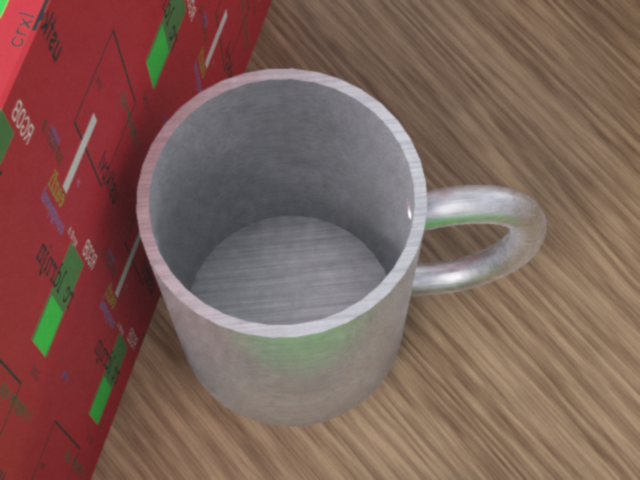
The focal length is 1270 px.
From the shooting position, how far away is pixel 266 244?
0.408 m

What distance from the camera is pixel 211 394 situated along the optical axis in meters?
0.393

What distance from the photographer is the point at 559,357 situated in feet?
1.308

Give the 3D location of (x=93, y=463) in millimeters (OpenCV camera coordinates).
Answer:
(-68, 67, 382)

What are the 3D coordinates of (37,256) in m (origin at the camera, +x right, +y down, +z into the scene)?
(-0.061, 0.004, 0.276)

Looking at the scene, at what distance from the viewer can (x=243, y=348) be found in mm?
313

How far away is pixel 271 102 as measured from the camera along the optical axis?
0.335 meters

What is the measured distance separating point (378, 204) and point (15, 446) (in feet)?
0.413

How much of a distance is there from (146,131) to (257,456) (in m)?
0.112

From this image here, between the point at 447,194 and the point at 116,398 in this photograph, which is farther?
the point at 116,398

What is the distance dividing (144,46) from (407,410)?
5.81 inches

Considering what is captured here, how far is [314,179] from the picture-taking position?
381 millimetres

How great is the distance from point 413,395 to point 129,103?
139mm

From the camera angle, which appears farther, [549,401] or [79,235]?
[549,401]

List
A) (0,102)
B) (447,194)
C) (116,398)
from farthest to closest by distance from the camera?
(116,398) > (447,194) > (0,102)

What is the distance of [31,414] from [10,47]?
0.105 metres

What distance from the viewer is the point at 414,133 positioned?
42.6cm

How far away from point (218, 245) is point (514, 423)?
0.356 feet

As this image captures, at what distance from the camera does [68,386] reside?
33.0cm

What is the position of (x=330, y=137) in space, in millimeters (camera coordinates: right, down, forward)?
(3, -28, 350)

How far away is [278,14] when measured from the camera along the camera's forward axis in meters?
0.442

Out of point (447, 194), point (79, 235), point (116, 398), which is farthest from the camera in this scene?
point (116, 398)
